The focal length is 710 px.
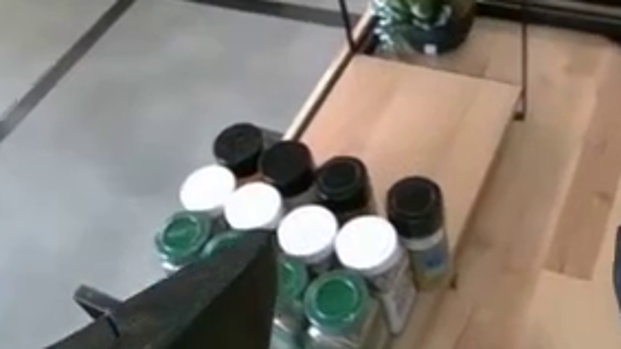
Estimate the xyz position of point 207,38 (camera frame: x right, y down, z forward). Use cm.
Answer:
(-32.2, -43.3, 226.9)

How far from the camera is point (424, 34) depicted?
0.81m

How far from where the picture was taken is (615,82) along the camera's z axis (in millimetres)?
757

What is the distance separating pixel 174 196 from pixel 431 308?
1338 millimetres

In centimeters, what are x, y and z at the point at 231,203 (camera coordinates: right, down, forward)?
(-6.1, 2.2, 56.7)

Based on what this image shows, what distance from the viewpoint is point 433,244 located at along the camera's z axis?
21.66 inches

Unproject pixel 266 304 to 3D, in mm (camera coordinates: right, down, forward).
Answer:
(-6, 18, 102)

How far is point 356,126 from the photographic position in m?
0.74

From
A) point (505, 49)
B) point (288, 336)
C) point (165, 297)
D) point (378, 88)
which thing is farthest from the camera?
point (505, 49)

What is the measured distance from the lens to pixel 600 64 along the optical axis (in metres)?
0.78

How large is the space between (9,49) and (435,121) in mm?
2095

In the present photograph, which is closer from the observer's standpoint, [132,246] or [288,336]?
[288,336]

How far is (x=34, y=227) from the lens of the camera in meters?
1.91

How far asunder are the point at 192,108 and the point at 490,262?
152.4cm

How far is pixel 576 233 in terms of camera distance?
0.65 m

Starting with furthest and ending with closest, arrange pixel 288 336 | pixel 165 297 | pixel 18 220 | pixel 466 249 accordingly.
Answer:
pixel 18 220
pixel 466 249
pixel 288 336
pixel 165 297

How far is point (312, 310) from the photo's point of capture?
49.3cm

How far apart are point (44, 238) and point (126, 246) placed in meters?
0.23

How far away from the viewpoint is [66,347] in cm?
7.1

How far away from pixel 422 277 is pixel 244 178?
0.549ft

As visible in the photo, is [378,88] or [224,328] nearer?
[224,328]

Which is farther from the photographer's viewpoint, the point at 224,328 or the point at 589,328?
the point at 589,328

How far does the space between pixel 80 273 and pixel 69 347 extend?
1.80 meters
